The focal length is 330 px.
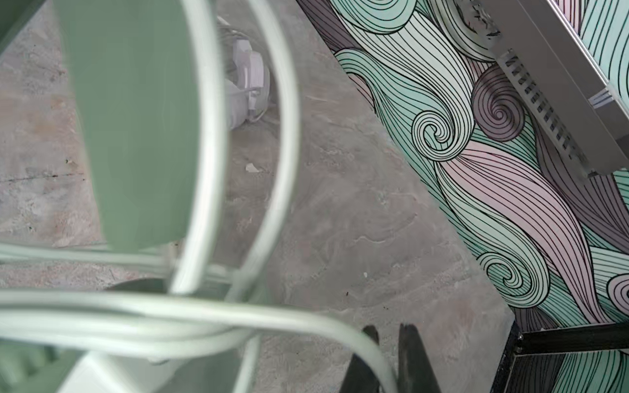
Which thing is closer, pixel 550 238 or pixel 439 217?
pixel 550 238

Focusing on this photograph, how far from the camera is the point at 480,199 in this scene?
0.658m

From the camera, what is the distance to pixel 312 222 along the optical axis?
1.868ft

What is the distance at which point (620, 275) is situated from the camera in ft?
1.690

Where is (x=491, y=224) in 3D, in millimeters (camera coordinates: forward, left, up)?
(665, -382, -60)

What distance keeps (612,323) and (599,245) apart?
0.532 ft

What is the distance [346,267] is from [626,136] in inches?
18.26

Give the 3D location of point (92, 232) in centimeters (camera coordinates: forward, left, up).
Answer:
(44.9, 24.4, -3.3)

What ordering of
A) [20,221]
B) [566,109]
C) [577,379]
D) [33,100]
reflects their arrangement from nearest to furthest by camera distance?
[566,109], [20,221], [33,100], [577,379]

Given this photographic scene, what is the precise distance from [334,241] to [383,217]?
121 mm

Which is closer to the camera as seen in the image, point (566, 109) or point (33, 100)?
point (566, 109)

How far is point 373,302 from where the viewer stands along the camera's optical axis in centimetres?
56.8

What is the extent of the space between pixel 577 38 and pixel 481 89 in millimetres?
176

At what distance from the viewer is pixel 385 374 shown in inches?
3.09

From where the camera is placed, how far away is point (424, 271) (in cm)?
63.8

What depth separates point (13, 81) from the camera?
18.42 inches

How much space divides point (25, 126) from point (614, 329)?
0.936m

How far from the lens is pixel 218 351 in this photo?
8.0 centimetres

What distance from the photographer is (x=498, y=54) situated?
14.40 inches

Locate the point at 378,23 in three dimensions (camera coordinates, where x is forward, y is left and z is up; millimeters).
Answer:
(646, -133, 337)

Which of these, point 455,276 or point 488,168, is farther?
point 455,276

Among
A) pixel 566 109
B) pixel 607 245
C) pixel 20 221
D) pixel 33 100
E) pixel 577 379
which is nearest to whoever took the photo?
pixel 566 109

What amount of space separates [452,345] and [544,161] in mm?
360
